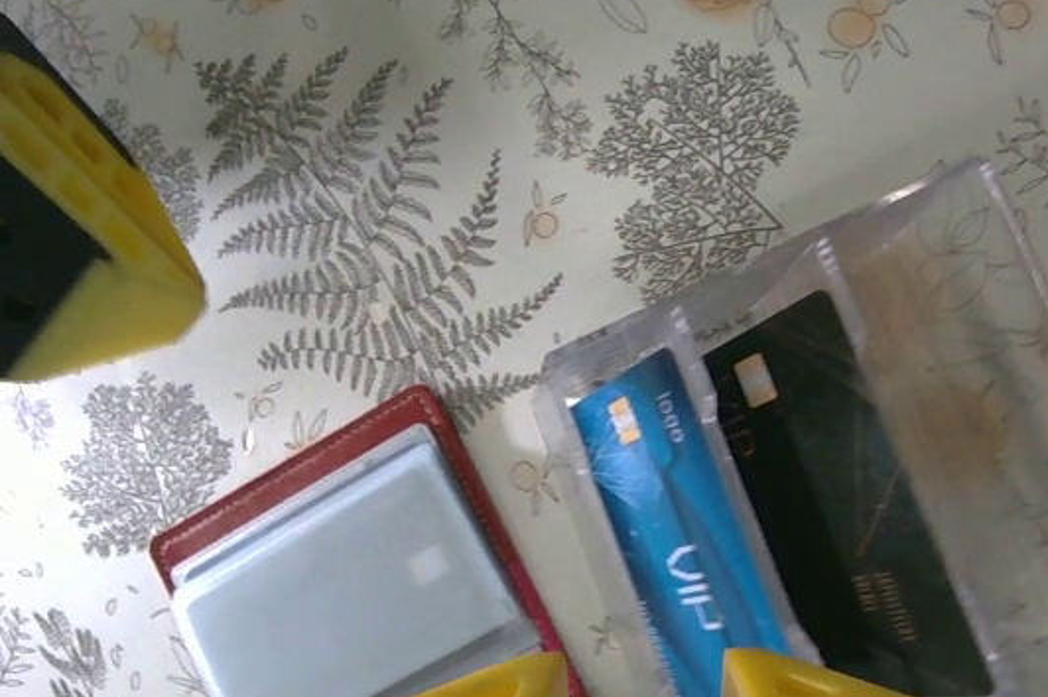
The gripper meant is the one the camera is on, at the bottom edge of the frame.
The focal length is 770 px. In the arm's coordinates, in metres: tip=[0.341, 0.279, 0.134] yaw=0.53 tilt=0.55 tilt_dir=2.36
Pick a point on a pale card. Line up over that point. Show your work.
Pale card: pixel (345, 583)
Going straight down, the gripper lands at: (698, 581)
Error right in the image ≈ -0.103 m
Error up in the image ≈ -0.005 m
Image right, in the arm's axes = (cos(yaw), sin(yaw)) = (cos(0.53), sin(0.53)) = (0.863, 0.506)
Image up, in the arm's axes = (-sin(yaw), cos(yaw)) = (-0.506, 0.863)
Move = error right × image right + error up × image up = -0.103 × (0.863, 0.506) + (-0.005) × (-0.506, 0.863) = (-0.086, -0.056) m
Target = tip + move = (0.341, 0.279) + (-0.086, -0.056) = (0.255, 0.223) m
Distance to move = √((-0.086)² + (-0.056)²) = 0.103 m
Lined up already (within 0.02 m)? 0.103 ≥ 0.02, so no
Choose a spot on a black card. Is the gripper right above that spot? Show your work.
Black card: pixel (848, 495)
Going straight down, the gripper lands at: (698, 581)
Error right in the image ≈ 0.033 m
Error up in the image ≈ 0.020 m
Image right, in the arm's axes = (cos(yaw), sin(yaw)) = (cos(0.53), sin(0.53)) = (0.863, 0.506)
Image up, in the arm's axes = (-sin(yaw), cos(yaw)) = (-0.506, 0.863)
Move = error right × image right + error up × image up = 0.033 × (0.863, 0.506) + 0.020 × (-0.506, 0.863) = (0.018, 0.034) m
Target = tip + move = (0.341, 0.279) + (0.018, 0.034) = (0.359, 0.313) m
Distance to move = √(0.018² + 0.034²) = 0.038 m
Lined up (within 0.02 m)? 0.038 ≥ 0.02, so no
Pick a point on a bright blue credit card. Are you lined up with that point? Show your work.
Bright blue credit card: pixel (680, 534)
Going straight down, the gripper lands at: (698, 581)
Error right in the image ≈ -0.004 m
Error up in the image ≈ 0.011 m
Image right, in the arm's axes = (cos(yaw), sin(yaw)) = (cos(0.53), sin(0.53)) = (0.863, 0.506)
Image up, in the arm's axes = (-sin(yaw), cos(yaw)) = (-0.506, 0.863)
Move = error right × image right + error up × image up = -0.004 × (0.863, 0.506) + 0.011 × (-0.506, 0.863) = (-0.009, 0.007) m
Target = tip + move = (0.341, 0.279) + (-0.009, 0.007) = (0.332, 0.286) m
Distance to move = √((-0.009)² + 0.007²) = 0.011 m
Lined up (within 0.02 m)? 0.011 < 0.02, so yes
